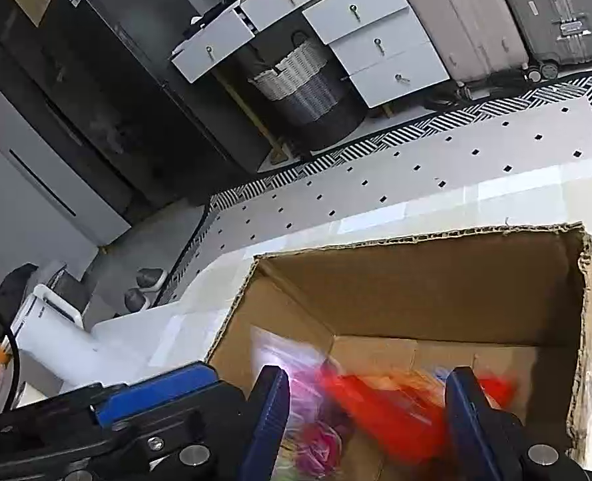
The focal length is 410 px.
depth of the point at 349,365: 29.0 centimeters
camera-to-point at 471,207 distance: 36.0 centimeters
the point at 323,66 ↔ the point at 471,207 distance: 157.2 centimeters
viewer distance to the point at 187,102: 198.8 centimeters
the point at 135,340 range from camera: 87.3 centimeters
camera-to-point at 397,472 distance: 21.7 centimeters
